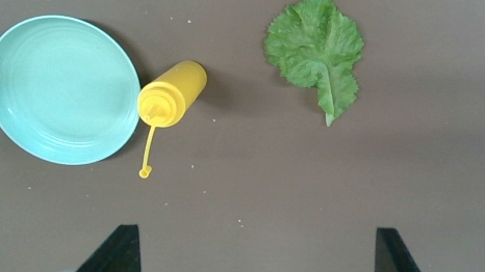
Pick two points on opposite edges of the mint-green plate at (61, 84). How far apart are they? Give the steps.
Real size ≈ 19.6 cm
Edge pixels: (62, 17), (62, 163)
Apparent size = 163 − 17 = 146 px
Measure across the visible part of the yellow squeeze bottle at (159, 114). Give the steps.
Real size ≈ 4.2 cm
Edge pixels: (137, 100), (174, 123)
Apparent size = √((174 − 137)² + (123 − 100)²) = 44 px
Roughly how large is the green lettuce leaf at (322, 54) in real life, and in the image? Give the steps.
Real size ≈ 14.2 cm
Edge pixels: (283, 11), (356, 90)
Apparent size = √((356 − 283)² + (90 − 11)²) = 108 px
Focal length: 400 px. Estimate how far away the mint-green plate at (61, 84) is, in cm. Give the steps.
Distance from the camera = focal length × real size ÷ apparent size = 400 × 19.6 ÷ 146 = 53.7 cm
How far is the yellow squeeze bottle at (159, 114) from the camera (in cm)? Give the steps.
Distance from the camera = focal length × real size ÷ apparent size = 400 × 4.2 ÷ 44 = 38.2 cm
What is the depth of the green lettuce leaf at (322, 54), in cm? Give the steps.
Distance from the camera = focal length × real size ÷ apparent size = 400 × 14.2 ÷ 108 = 52.6 cm
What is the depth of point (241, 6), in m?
0.51
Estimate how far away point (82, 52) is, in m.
0.52
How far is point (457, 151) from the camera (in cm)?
56.7
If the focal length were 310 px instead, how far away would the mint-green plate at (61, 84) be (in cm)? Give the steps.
Distance from the camera = focal length × real size ÷ apparent size = 310 × 19.6 ÷ 146 = 41.6 cm
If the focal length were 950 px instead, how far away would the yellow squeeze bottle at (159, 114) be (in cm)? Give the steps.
Distance from the camera = focal length × real size ÷ apparent size = 950 × 4.2 ÷ 44 = 90.7 cm
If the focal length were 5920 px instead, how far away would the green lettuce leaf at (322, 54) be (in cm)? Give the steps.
Distance from the camera = focal length × real size ÷ apparent size = 5920 × 14.2 ÷ 108 = 778.4 cm
